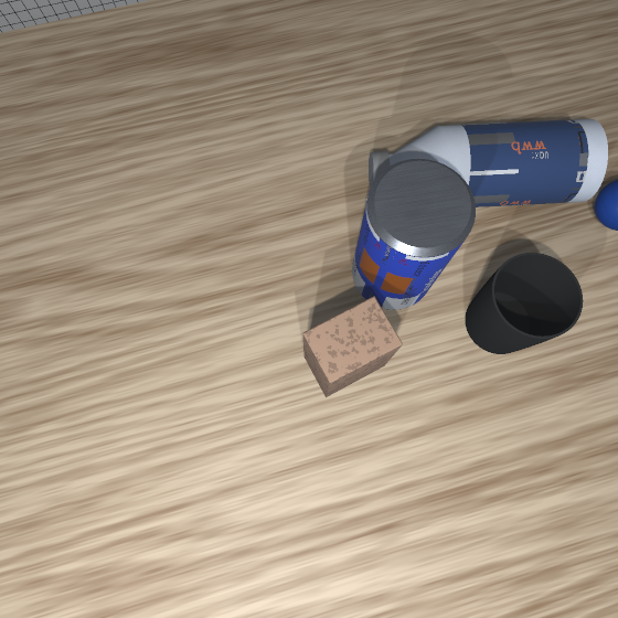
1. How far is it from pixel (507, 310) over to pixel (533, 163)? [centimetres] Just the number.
11.5
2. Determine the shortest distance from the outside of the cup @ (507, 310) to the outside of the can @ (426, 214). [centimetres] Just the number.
3.1
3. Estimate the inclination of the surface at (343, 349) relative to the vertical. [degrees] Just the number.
90
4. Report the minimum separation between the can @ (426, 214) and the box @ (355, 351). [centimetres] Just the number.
2.0
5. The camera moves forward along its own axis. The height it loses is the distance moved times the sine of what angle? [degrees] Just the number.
74
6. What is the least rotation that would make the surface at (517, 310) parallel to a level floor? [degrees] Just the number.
1
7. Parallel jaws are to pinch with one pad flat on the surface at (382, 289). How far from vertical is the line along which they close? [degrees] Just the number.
90
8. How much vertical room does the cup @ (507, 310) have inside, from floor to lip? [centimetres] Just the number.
7.2
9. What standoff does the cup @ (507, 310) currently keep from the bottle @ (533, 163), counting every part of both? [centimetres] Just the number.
6.2
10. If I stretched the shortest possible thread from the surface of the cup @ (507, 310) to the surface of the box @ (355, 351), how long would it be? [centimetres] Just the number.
7.0
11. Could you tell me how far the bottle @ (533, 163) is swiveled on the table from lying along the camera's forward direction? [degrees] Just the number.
87
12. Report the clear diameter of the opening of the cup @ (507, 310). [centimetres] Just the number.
5.7
